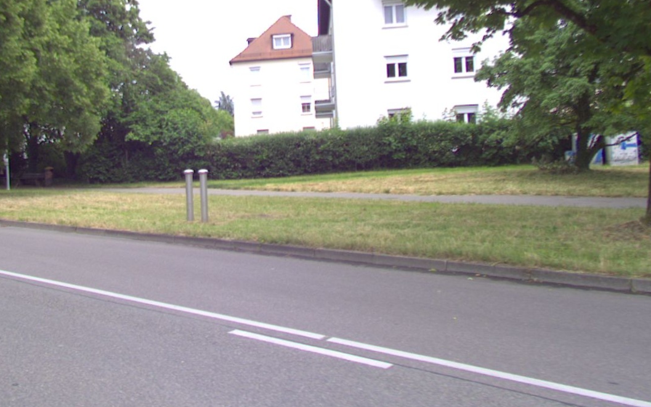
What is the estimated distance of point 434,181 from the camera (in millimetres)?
24808

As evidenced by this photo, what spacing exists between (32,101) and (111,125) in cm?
1216

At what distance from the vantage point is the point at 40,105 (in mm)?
18867

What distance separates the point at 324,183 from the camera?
2643 cm

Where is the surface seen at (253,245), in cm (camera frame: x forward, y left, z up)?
(1017, 120, -68)

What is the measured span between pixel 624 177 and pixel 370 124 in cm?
1299

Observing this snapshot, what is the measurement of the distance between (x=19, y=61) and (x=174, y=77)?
50.6 ft

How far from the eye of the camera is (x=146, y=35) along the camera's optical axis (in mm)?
34710

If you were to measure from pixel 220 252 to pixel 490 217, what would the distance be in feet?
17.0

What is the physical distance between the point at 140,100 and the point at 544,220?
2401cm

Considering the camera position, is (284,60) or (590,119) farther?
(284,60)

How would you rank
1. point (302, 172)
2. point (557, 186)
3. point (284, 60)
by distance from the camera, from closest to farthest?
point (557, 186) < point (302, 172) < point (284, 60)

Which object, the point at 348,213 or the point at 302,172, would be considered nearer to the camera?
the point at 348,213

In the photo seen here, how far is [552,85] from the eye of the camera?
23.2m

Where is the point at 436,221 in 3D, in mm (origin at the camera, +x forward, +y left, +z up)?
(11617, -1924, -296)

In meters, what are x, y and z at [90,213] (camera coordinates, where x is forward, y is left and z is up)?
(16.13, 6.42, -0.29)

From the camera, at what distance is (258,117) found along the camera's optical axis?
53.8 meters

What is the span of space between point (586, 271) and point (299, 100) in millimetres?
47116

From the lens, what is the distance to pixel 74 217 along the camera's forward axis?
1436cm

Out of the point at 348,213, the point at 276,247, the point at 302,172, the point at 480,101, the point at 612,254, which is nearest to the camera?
the point at 612,254

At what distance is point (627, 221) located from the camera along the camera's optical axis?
10796 mm

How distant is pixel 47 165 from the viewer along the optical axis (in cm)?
3650

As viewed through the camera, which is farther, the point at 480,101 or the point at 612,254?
the point at 480,101
